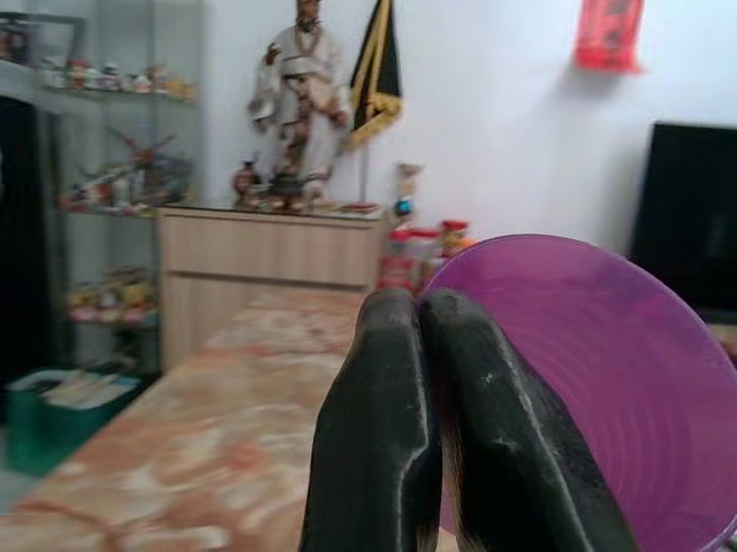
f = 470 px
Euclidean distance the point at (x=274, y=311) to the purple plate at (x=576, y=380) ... 83.0 cm
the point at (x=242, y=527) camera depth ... 36.7 cm
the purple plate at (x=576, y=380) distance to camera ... 12.4 cm
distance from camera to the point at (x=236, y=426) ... 51.1 cm
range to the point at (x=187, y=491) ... 40.2 cm
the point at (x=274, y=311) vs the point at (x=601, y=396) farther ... the point at (x=274, y=311)
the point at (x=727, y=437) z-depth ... 9.6 cm
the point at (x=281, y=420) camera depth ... 52.8 cm
